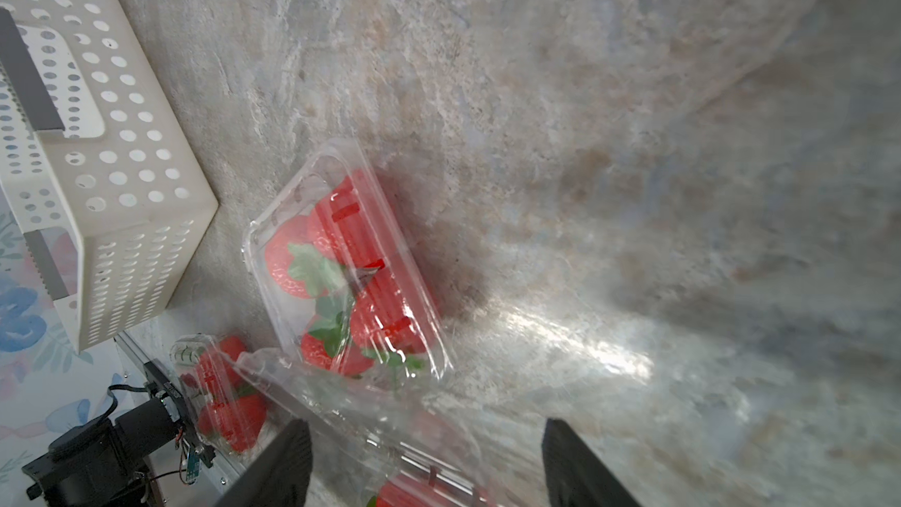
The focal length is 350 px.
how far is the white basket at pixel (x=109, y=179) off the gripper centerline, left or right? Report lengths in centimeters. Leave out the unit. Positive means right.
-20.7
Tell me whether the jaws would still fall short of the white basket once pushed 30 centimeters along their axis. Answer yes or no.
no
From what the wrist cam shows, up or down to be dead-on the white basket?
up
